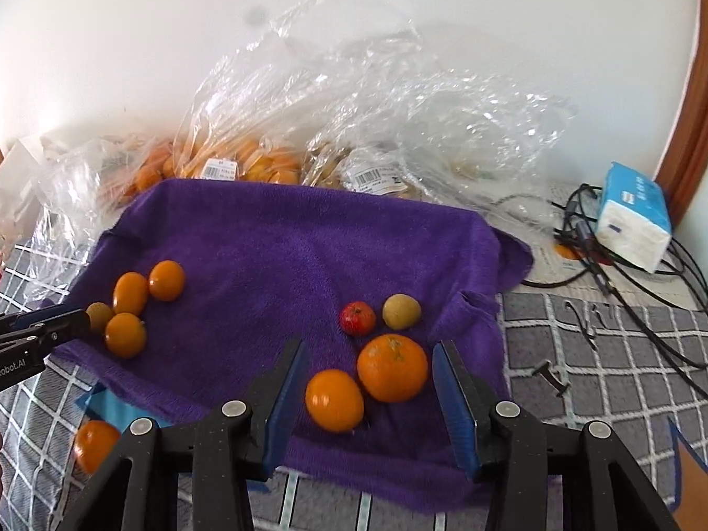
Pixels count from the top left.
Q1. If you packed items into a bag while scanning the picture left to right, would the yellow-green fruit near (99, 314) go in after the tissue pack?
A1. No.

Q2. If a plate must go to the right of both the yellowish fruit near (401, 310) and the tissue pack in the image, which one must it go beside, the yellowish fruit near (401, 310) or the tissue pack?
A2. The tissue pack.

